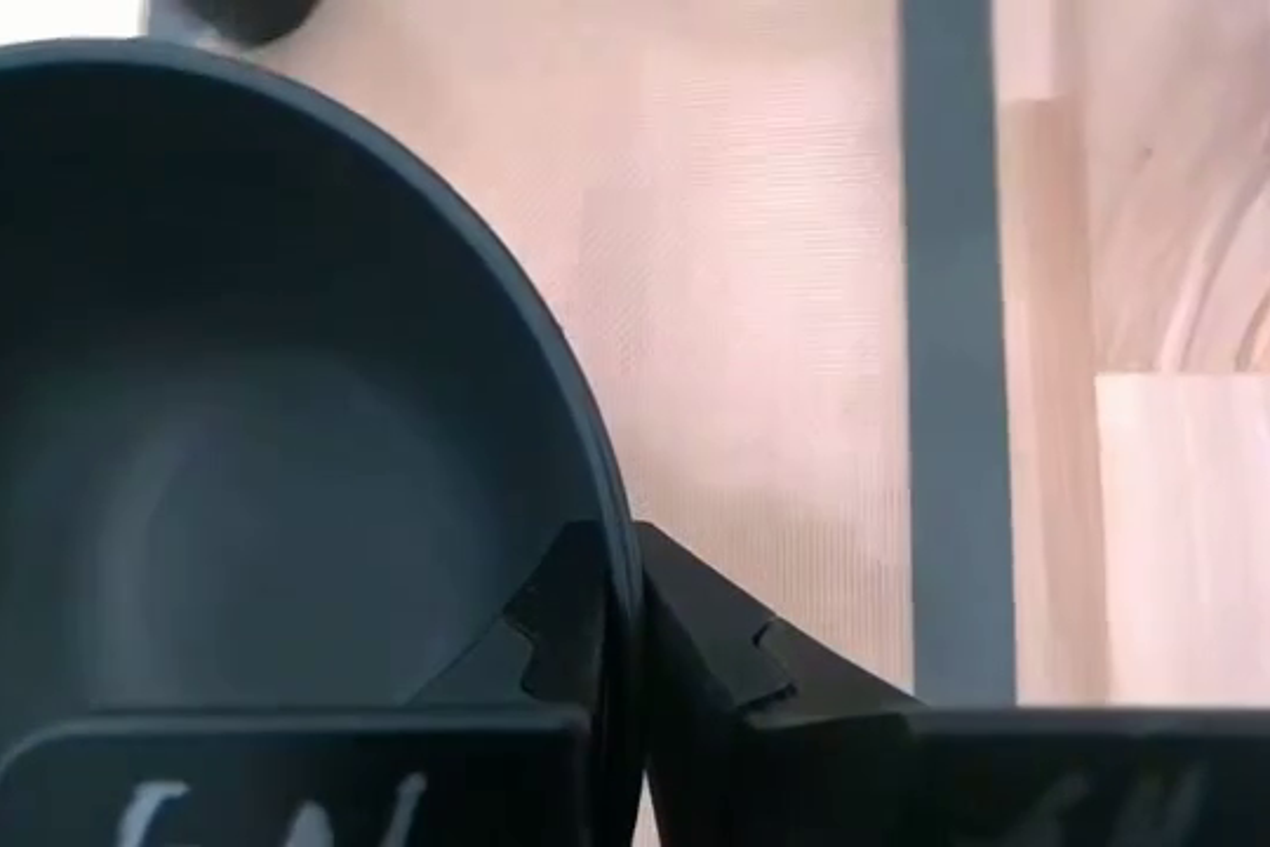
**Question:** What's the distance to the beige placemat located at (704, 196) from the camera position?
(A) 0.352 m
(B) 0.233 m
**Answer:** B

